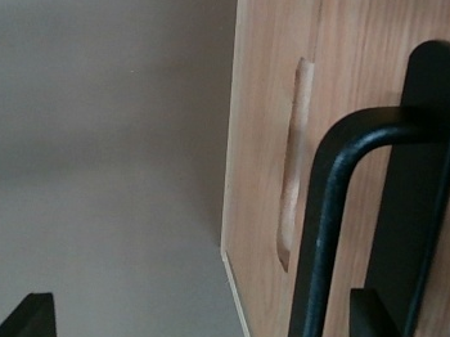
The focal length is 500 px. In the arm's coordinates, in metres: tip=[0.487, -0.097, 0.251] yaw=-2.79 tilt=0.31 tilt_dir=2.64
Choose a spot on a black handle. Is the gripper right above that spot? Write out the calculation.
Black handle: at (391, 185)
Where the gripper would land: (152, 62)
Offset right in the picture ≈ 0.066 m
Offset up in the picture ≈ 0.025 m, ignoring height (the point only appears below the landing spot because of the viewpoint)
Picture right, in the arm's axes = (cos(yaw), sin(yaw)) = (cos(-2.79), sin(-2.79)) = (-0.939, -0.344)
Picture up, in the arm's axes = (-sin(yaw), cos(yaw)) = (0.344, -0.939)
Move = offset right * picture right + offset up * picture up = 0.066 * (-0.939, -0.344) + 0.025 * (0.344, -0.939) = (-0.053, -0.046) m
Target = tip + move = (0.487, -0.097) + (-0.053, -0.046) = (0.434, -0.143) m
Length of the move = sqrt((-0.053)^2 + (-0.046)^2) = 0.070 m
Lined up (within 0.02 m)? 0.070 >= 0.02, so no
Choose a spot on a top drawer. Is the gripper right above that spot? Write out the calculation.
Top drawer: at (439, 57)
Where the gripper would land: (152, 62)
Offset right in the picture ≈ 0.070 m
Offset up in the picture ≈ 0.072 m
Picture right, in the arm's axes = (cos(yaw), sin(yaw)) = (cos(-2.79), sin(-2.79)) = (-0.939, -0.344)
Picture up, in the arm's axes = (-sin(yaw), cos(yaw)) = (0.344, -0.939)
Move = offset right * picture right + offset up * picture up = 0.070 * (-0.939, -0.344) + 0.072 * (0.344, -0.939) = (-0.041, -0.092) m
Target = tip + move = (0.487, -0.097) + (-0.041, -0.092) = (0.446, -0.189) m
Length of the move = sqrt((-0.041)^2 + (-0.092)^2) = 0.101 m
Lined up (within 0.02 m)? 0.101 >= 0.02, so no
